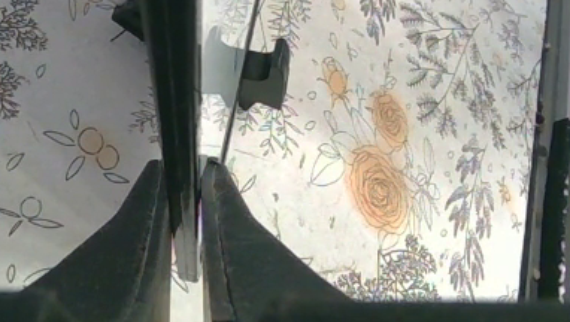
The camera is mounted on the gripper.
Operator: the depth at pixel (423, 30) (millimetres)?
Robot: 378 millimetres.
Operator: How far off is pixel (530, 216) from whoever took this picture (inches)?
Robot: 15.6 inches.
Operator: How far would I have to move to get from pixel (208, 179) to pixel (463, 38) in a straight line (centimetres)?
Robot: 31.8 centimetres.
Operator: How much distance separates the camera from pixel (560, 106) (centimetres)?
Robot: 47.5 centimetres.
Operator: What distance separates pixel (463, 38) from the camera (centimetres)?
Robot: 40.8 centimetres.
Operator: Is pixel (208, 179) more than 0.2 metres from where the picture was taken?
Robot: No.
